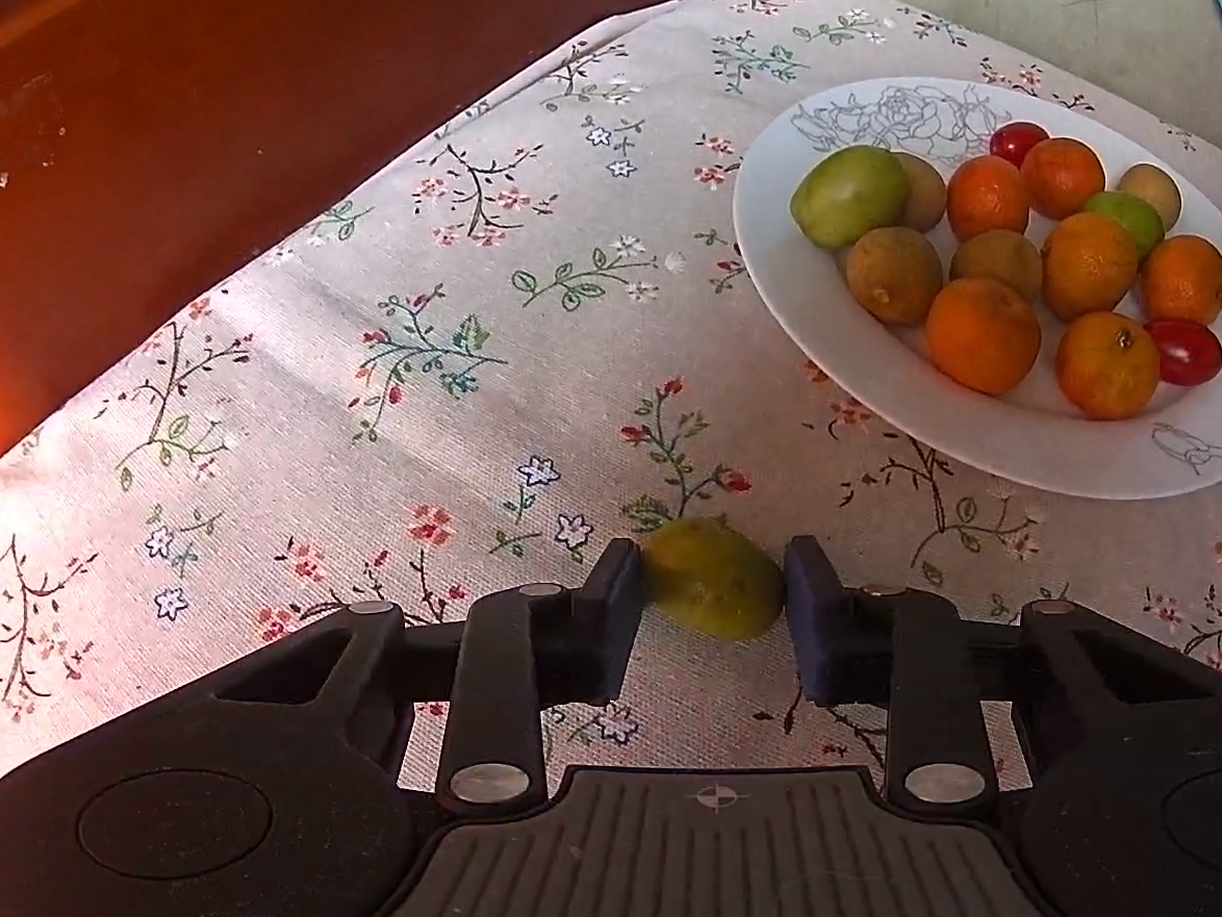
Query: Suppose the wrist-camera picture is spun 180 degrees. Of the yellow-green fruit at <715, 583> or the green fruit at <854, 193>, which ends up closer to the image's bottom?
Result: The green fruit.
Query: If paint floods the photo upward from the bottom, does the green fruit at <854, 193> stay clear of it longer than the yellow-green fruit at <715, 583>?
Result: Yes.
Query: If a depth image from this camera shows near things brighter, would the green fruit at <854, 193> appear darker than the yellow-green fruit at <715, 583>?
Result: Yes.
